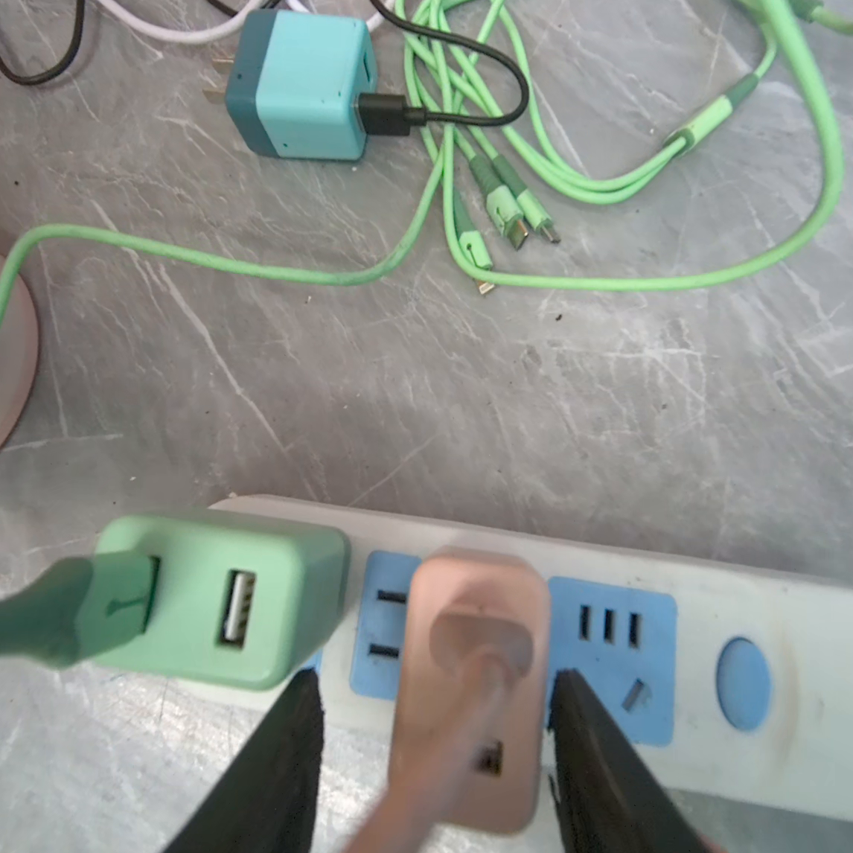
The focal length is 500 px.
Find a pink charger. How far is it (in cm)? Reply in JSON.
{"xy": [473, 594], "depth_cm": 8.9}
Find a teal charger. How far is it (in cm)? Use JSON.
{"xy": [304, 83], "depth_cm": 17.1}
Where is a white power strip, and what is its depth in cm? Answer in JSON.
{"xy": [821, 711], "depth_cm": 12.3}
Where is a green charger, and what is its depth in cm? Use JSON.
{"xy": [232, 594], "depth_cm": 9.1}
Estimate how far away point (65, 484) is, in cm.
17.4
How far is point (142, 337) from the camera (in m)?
0.184
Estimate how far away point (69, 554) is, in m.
0.169
